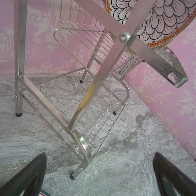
Input: Would you need to slide right to line up with the dish rack near x=18, y=50? Write 1 for yes and 0 for no.
Output: 0
Input: How far forward until the jaws are level with the dish rack near x=18, y=50 (mm)?
Output: 153
Input: My hand camera: how far up or down to the dish rack near x=18, y=50 from my aim (mm)?
Output: up: 67
